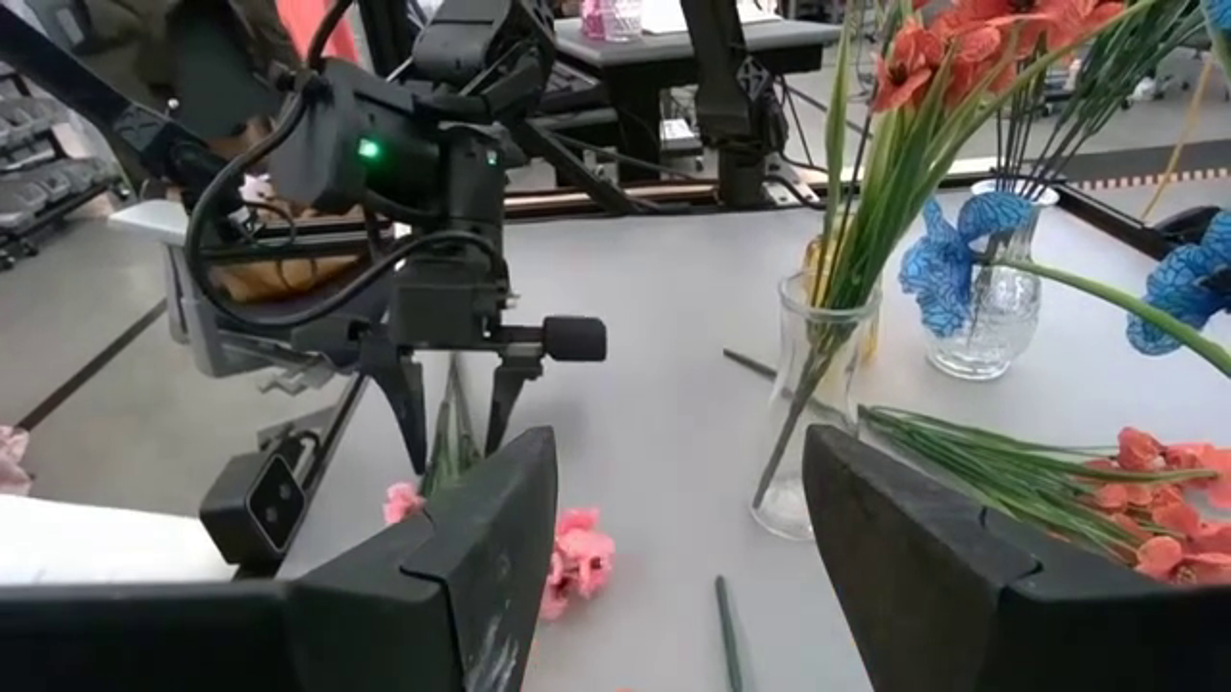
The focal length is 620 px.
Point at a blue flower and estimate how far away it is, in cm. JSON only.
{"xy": [937, 262], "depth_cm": 14.5}
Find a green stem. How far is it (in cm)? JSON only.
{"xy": [1181, 333], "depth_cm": 13.2}
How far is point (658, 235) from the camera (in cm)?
68.5
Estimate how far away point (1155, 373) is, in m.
0.45
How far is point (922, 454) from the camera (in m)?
0.39
